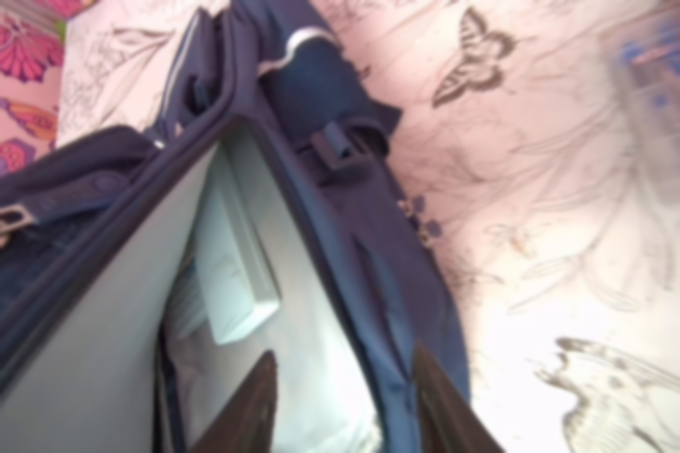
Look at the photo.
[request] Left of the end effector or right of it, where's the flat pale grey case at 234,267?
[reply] left
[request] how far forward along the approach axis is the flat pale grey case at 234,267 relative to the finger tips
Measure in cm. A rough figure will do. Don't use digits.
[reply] eleven centimetres
